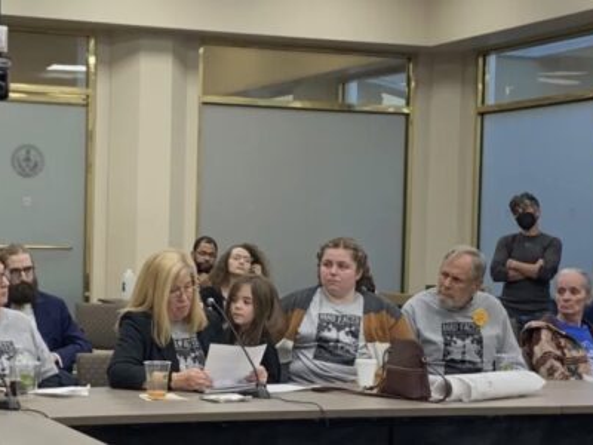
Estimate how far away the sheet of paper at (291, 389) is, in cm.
507.8
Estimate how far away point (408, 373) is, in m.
4.867
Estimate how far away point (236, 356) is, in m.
4.887
